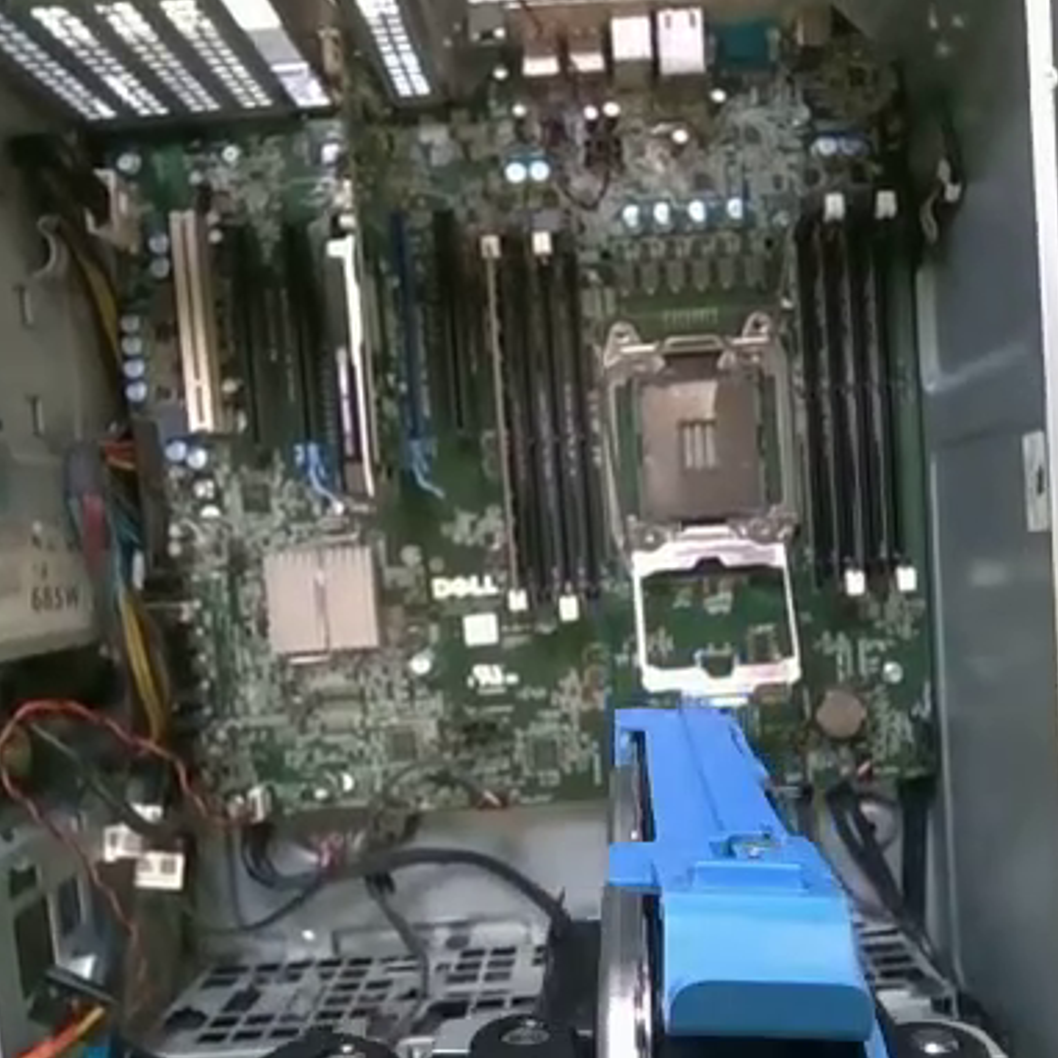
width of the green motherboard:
0.307 m.
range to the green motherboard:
0.448 m.
